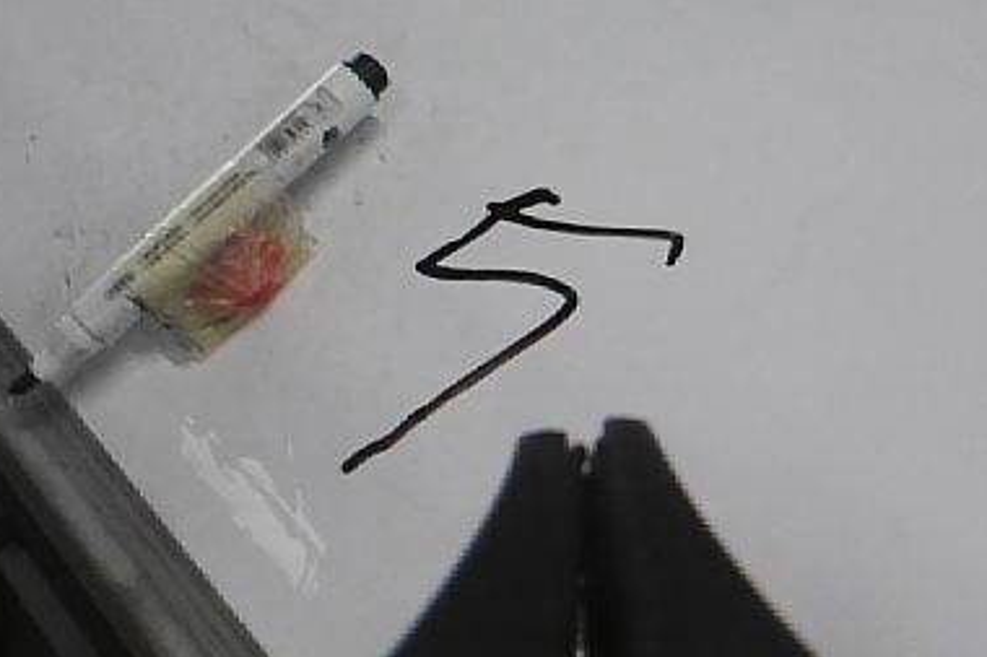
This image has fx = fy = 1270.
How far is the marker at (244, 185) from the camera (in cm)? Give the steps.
True size: about 13.7 cm
Edge pixels: (16, 391), (379, 65)
Size in the image = sqrt((379 - 16)^2 + (391 - 65)^2) = 488 px
Distance = focal length * true size / size in the image = 1270 * 13.7 / 488 = 35.7 cm
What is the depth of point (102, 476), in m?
0.341
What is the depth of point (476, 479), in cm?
31.9
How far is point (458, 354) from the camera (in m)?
0.338
